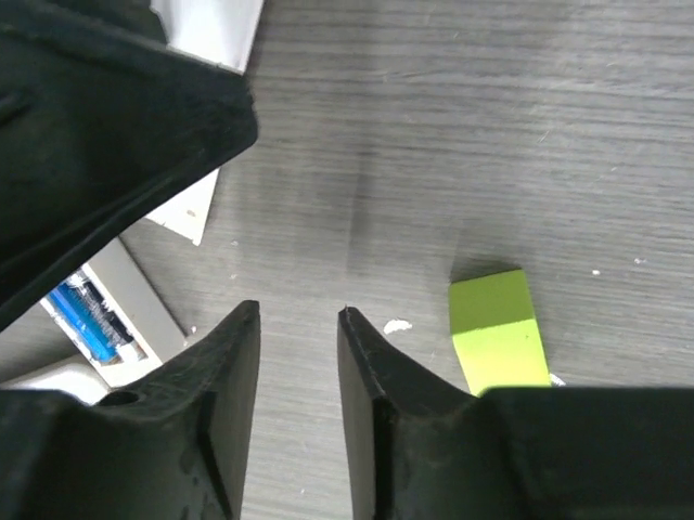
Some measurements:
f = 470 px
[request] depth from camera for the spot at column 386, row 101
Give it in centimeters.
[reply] 13.0 centimeters
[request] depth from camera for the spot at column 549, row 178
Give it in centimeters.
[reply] 13.9 centimeters
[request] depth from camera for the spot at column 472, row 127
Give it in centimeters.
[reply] 13.2 centimeters
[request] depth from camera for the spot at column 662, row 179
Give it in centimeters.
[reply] 13.6 centimeters
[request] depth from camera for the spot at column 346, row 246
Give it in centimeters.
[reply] 15.9 centimeters
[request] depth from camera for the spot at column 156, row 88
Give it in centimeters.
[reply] 6.8 centimeters
